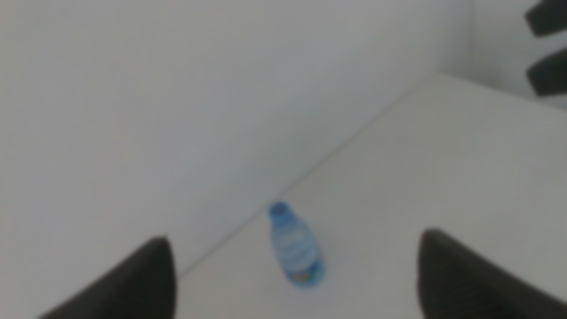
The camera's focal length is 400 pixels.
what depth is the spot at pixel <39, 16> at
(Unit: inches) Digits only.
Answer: 16.5
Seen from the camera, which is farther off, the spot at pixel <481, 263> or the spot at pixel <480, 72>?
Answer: spot at pixel <480, 72>
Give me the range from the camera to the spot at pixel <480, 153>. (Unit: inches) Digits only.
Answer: 27.8
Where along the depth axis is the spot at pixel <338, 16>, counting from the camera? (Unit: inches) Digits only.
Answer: 26.3
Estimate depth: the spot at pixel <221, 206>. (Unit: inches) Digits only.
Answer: 27.4
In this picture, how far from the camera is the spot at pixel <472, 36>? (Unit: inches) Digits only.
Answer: 37.0
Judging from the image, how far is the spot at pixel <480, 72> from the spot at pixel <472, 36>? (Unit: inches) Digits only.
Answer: 4.8
